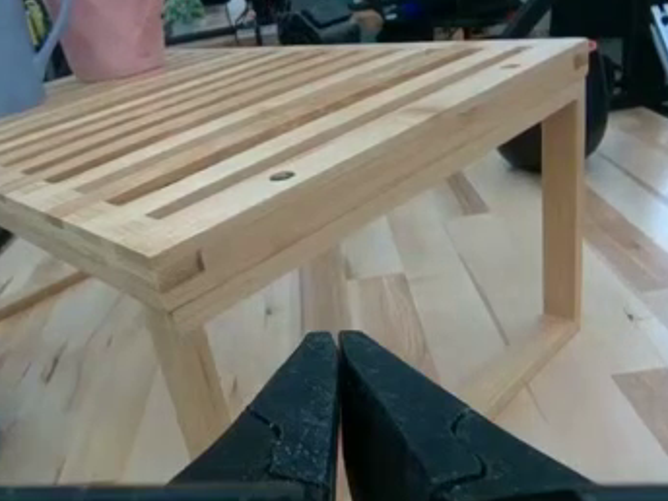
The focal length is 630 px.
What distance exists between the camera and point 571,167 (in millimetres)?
328

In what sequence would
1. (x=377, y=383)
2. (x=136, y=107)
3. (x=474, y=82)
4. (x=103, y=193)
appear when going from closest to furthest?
(x=377, y=383) → (x=103, y=193) → (x=474, y=82) → (x=136, y=107)

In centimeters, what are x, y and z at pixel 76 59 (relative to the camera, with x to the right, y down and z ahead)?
(-19.4, -14.4, 45.6)

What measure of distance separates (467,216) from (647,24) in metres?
0.348

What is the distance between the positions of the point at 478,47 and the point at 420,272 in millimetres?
172

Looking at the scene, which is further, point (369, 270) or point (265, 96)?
point (369, 270)

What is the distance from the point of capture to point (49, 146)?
0.293 metres

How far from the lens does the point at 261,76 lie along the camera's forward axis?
0.374 m

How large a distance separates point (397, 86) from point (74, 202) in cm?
15.8

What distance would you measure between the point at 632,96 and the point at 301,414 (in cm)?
77.0

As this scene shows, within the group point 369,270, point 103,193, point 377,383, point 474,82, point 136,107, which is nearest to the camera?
point 377,383

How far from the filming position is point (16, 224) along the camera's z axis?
0.766ft

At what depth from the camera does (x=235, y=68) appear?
0.416m

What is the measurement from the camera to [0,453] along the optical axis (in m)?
0.353

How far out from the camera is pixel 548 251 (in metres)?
0.354

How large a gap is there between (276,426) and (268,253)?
0.123 metres

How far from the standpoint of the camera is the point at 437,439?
69 millimetres

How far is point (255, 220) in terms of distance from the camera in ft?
0.603

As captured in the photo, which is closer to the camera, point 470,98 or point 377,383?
point 377,383

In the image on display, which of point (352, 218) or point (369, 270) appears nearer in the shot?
point (352, 218)

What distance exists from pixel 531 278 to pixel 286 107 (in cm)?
22.7

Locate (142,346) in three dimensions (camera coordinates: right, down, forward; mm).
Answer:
(-137, 68, 438)

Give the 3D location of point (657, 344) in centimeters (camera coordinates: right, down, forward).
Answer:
(17.5, 5.1, 35.8)
